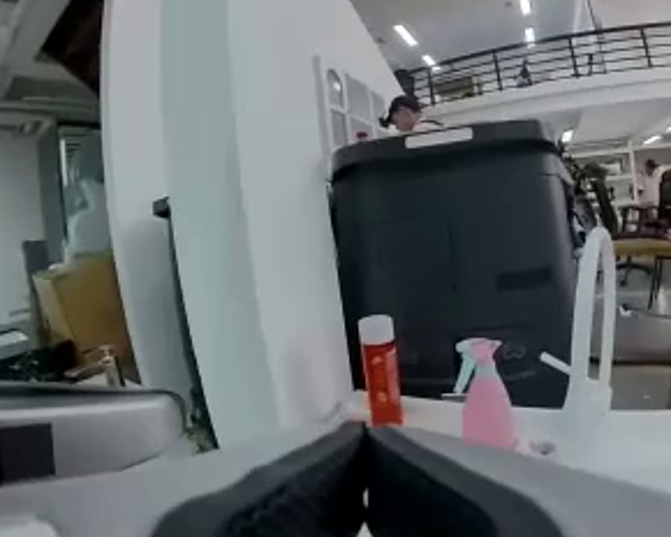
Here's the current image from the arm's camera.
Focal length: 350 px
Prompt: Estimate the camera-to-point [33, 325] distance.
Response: 148.7 cm.

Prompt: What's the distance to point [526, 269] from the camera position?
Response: 67.5 cm.

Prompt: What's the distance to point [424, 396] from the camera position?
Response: 77.7 cm.

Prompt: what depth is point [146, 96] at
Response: 128.3 cm.

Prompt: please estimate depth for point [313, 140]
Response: 70.2 cm.

